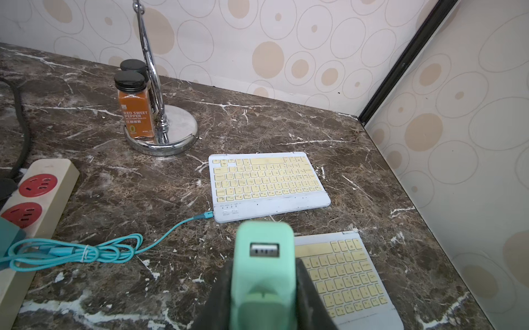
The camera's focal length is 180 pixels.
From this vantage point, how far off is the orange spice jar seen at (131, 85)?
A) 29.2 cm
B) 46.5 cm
A) 29.2 cm
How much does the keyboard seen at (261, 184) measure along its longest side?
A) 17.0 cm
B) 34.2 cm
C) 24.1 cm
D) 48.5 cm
C) 24.1 cm
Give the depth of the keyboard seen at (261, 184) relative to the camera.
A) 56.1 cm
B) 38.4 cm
B) 38.4 cm
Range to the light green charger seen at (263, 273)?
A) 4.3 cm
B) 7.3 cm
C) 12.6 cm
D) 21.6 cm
B) 7.3 cm
